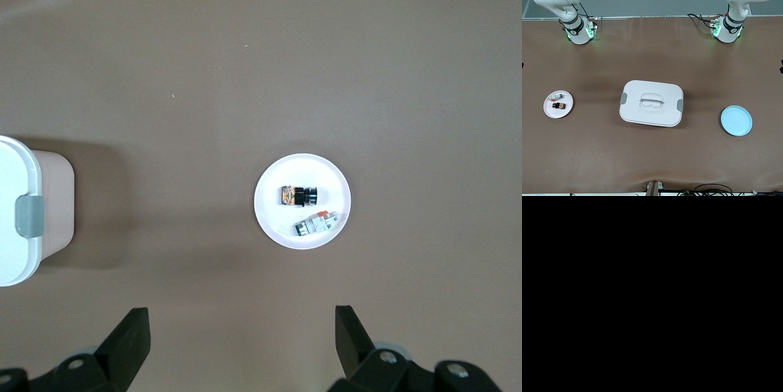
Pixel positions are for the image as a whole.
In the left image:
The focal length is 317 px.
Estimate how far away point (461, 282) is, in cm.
63.2
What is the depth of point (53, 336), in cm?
66.6
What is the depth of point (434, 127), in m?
0.60
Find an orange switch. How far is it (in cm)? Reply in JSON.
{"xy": [298, 196], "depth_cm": 59.7}
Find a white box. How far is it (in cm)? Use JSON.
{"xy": [16, 175], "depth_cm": 47.1}
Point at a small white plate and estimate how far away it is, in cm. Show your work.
Pixel: (273, 214)
Opposite edges: (253, 201), (350, 201)
Apparent size = 350 - 253 = 97 px
Physical size ≈ 18.7 cm
Distance = focal length × physical size / apparent size = 317 × 18.7 / 97 = 61.1 cm
